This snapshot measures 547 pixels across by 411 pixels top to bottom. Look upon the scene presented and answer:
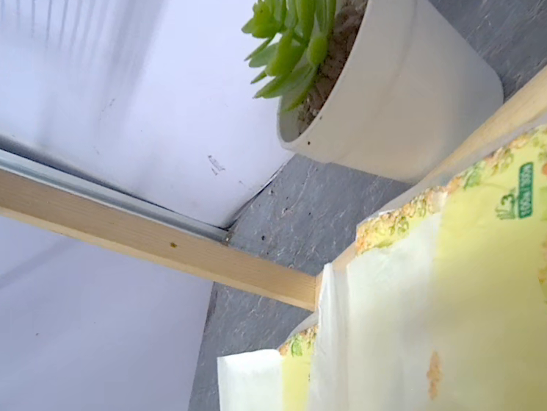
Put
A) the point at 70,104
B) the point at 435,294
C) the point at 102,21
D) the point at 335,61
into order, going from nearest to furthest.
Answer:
the point at 435,294, the point at 335,61, the point at 102,21, the point at 70,104

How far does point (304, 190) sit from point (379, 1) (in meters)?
0.24

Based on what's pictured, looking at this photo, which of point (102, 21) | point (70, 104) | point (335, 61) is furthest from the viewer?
point (70, 104)

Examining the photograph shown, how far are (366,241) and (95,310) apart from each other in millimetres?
515

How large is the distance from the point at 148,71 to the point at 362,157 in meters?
0.33

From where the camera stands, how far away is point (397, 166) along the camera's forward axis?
0.786 feet

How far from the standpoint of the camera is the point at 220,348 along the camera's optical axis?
1.754 ft

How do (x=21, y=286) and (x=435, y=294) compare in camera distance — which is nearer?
(x=435, y=294)

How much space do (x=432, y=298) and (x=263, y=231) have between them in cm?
39.2

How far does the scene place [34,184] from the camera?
0.816 ft

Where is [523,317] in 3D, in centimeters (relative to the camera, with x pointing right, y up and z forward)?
(5.6, -2.3, 10.2)

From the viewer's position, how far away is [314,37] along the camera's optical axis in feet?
0.74

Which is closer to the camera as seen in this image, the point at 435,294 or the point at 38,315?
the point at 435,294

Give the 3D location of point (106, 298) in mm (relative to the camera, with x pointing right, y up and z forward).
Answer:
(-199, -109, 632)

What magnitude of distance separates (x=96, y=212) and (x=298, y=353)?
12.1 cm

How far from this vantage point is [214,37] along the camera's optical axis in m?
0.45

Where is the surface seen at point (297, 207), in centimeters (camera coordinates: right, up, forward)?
(2.5, -0.3, 44.1)

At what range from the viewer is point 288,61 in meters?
0.23

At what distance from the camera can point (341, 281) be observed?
0.18 m

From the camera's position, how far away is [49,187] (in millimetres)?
251

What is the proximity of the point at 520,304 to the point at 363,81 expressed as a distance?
12.3 centimetres

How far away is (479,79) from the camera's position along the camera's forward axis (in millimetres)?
234
